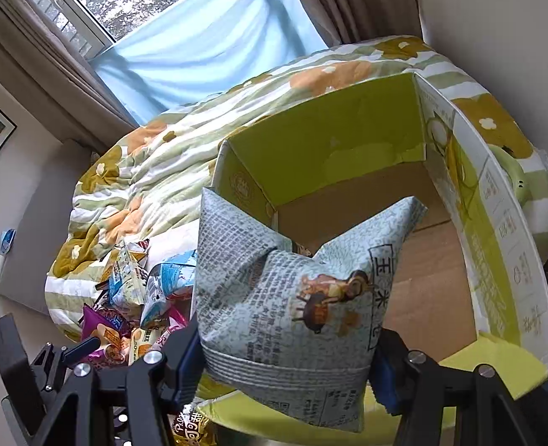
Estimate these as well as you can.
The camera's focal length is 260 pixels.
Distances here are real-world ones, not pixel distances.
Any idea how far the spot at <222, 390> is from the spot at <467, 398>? Looks like 18.6 cm.
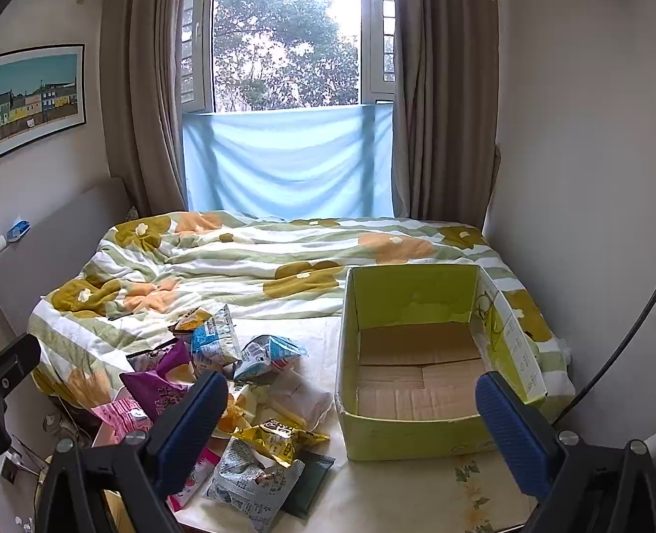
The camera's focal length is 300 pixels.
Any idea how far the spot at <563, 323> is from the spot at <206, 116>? Looks like 202.6 cm.
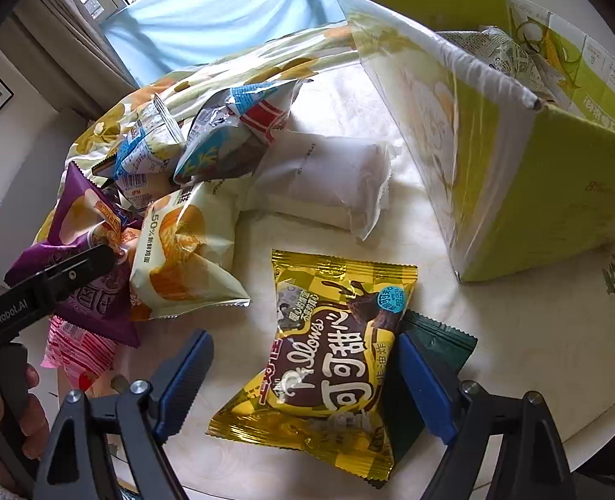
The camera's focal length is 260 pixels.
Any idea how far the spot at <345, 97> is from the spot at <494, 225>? Looks like 22.6 cm.
